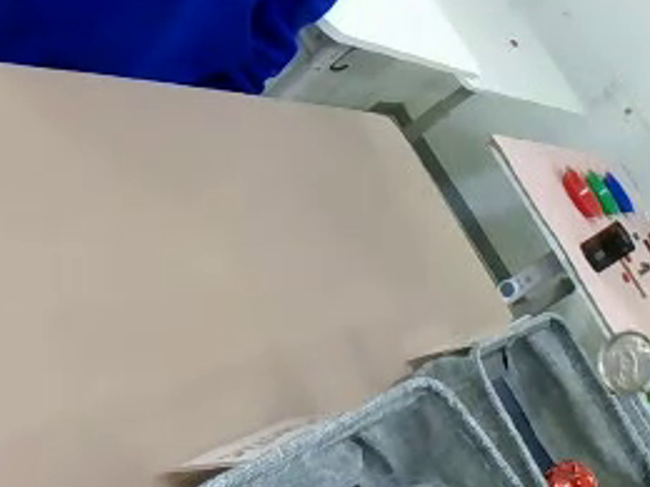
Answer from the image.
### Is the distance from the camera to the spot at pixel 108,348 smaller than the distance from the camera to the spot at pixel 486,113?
Yes.

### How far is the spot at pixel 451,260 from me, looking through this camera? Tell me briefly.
1000 mm from the camera.

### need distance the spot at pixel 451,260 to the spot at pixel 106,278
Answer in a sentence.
They're about 518 mm apart.

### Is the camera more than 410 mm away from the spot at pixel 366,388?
Yes.

